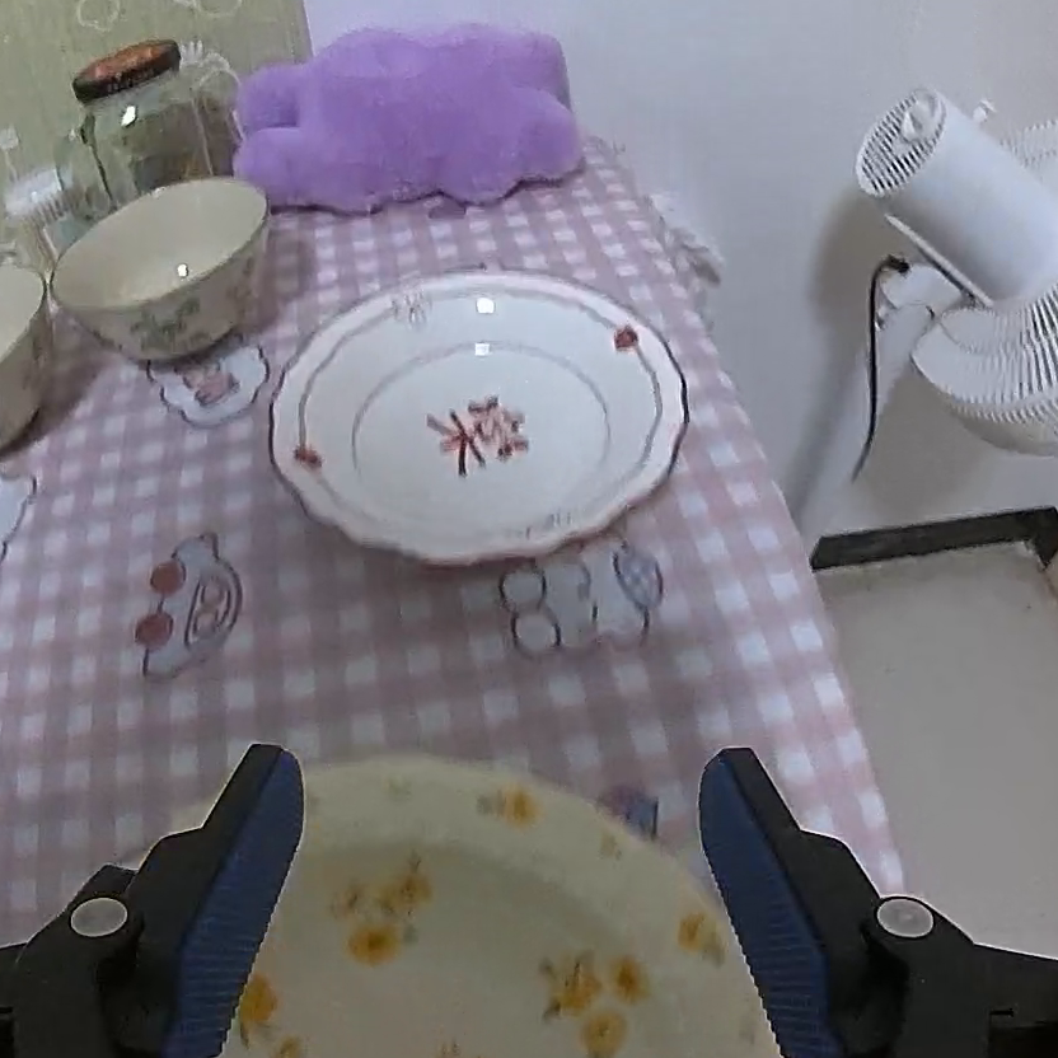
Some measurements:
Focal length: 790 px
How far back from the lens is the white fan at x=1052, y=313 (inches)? Roughly 16.7 inches.
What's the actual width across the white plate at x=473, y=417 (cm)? Roughly 17.5 centimeters.
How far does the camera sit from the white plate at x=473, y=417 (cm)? Roughly 35.6 centimeters.
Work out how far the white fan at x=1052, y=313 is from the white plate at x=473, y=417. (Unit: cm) Roughly 41.6 centimeters.
